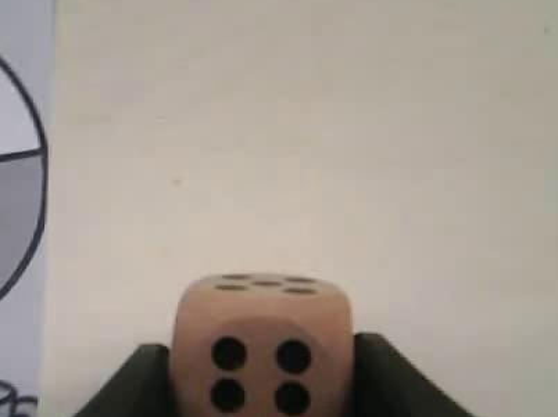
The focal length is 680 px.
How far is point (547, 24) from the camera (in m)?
0.243
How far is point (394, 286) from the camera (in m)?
0.220
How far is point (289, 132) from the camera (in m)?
0.226
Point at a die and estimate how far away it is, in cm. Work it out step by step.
Pixel: (263, 341)
Edges: (170, 377), (353, 377)
Size in the image = 353 - 170 = 183 px
Physical size ≈ 2.9 cm
Distance = focal length · physical size / size in the image = 680 · 2.9 / 183 = 10.8 cm
